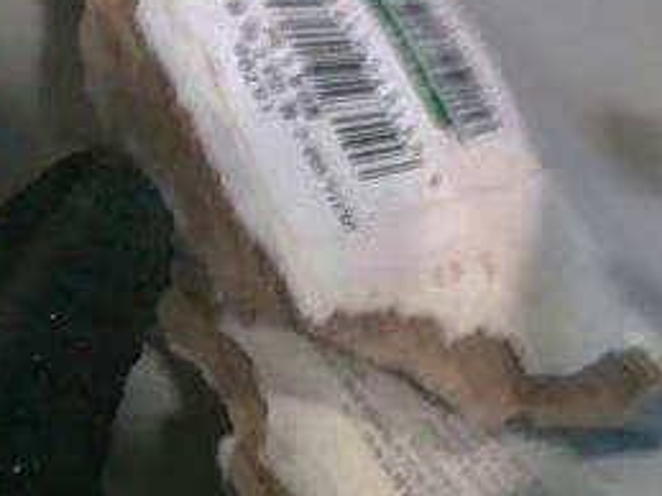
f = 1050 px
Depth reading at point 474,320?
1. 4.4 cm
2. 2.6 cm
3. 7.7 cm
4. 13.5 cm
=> 4
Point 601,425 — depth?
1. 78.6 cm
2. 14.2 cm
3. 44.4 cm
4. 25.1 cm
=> 2
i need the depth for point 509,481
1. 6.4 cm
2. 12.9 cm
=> 2
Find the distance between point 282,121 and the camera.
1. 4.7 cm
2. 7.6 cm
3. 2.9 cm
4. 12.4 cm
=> 4
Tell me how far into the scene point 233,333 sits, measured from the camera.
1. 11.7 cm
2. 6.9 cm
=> 1
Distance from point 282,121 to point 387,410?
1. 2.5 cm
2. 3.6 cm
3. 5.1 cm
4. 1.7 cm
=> 2
